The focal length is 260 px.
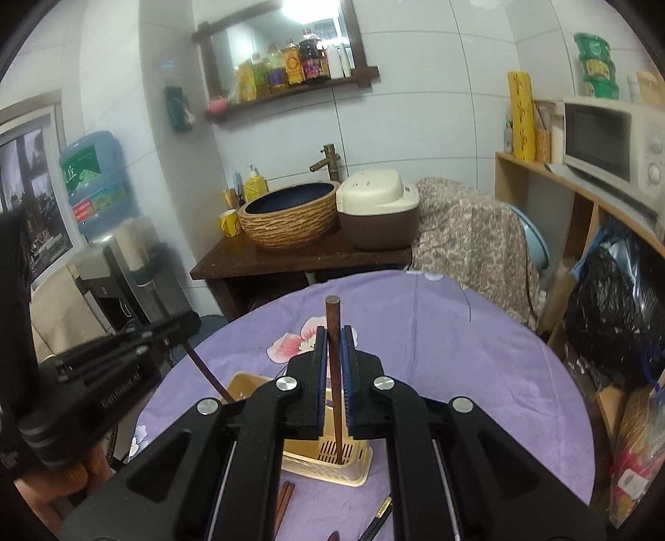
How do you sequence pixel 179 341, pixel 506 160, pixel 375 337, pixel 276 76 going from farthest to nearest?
pixel 506 160
pixel 276 76
pixel 375 337
pixel 179 341

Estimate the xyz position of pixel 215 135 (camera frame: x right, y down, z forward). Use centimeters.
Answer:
(-56.6, -64.2, 101.6)

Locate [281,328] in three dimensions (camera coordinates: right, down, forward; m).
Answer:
(-0.104, 0.123, 0.506)

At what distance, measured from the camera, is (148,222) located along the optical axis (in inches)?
32.48

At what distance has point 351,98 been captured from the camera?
0.885m

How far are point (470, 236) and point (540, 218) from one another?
628mm

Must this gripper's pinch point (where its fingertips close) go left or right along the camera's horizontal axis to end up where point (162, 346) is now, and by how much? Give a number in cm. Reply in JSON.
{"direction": "left", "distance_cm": 9.9}

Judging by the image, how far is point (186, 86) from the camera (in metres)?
0.767

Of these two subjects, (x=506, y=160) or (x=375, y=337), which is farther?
(x=506, y=160)

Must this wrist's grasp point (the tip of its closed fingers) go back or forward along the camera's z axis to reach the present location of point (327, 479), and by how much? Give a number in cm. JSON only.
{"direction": "forward", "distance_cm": 11.4}

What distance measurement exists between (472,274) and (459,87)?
79.7cm

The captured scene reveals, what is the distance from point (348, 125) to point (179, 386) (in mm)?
1068

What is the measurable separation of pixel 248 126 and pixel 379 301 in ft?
3.215

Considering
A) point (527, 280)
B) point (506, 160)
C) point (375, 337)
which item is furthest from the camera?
point (506, 160)

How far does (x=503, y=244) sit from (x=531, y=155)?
0.442 metres

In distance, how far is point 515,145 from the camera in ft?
2.357

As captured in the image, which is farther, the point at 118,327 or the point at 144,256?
the point at 118,327

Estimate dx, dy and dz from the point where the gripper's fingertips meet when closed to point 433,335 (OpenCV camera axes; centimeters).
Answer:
(17.7, 8.0, 28.5)

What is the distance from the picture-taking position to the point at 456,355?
370mm

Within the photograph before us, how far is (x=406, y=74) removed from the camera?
793mm

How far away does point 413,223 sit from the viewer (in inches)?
26.56

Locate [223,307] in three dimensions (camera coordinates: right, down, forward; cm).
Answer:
(-47.9, 17.1, 104.5)

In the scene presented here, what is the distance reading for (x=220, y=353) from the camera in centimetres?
47.2

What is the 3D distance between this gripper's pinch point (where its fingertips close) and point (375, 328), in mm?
350

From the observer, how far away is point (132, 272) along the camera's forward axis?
70.1cm

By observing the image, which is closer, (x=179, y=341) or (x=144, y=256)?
(x=179, y=341)

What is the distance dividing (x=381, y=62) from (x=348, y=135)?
1.197 ft
